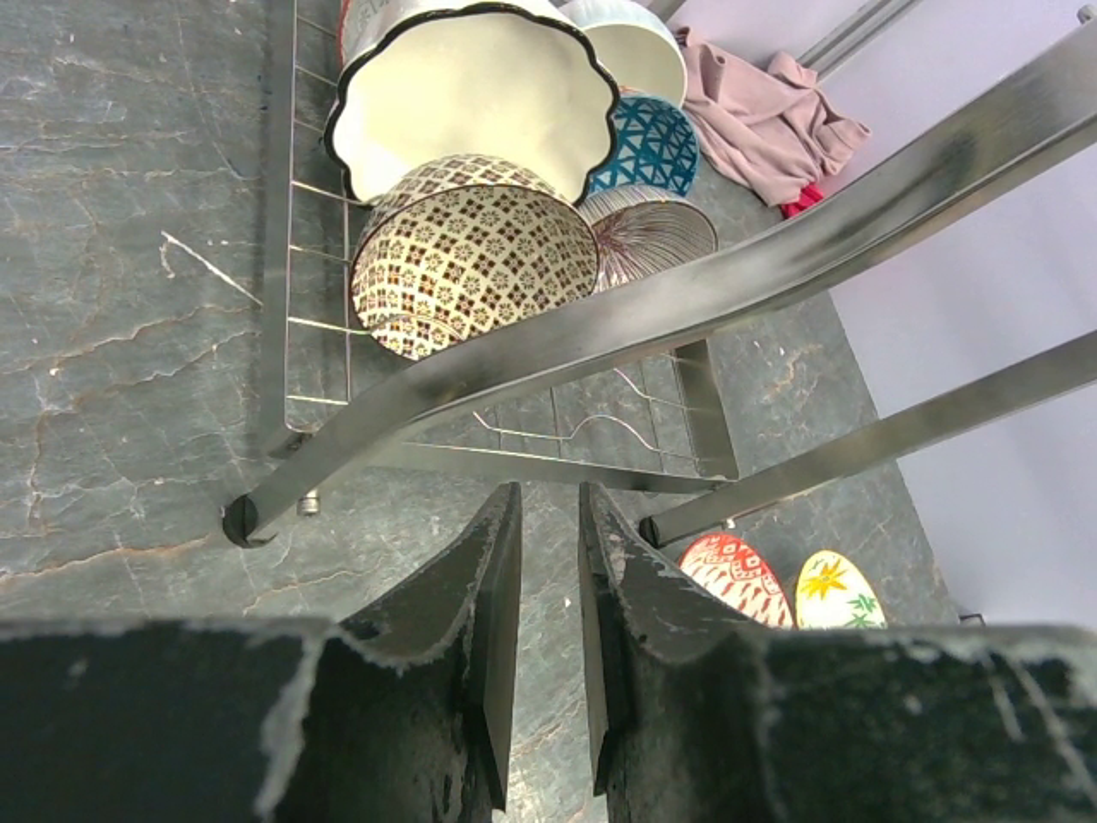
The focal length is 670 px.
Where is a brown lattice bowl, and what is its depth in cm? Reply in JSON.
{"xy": [470, 249], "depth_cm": 30.0}
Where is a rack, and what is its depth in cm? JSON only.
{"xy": [996, 144], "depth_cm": 13.4}
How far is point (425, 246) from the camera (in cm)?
29.8
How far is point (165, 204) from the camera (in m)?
0.32
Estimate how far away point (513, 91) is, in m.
0.33
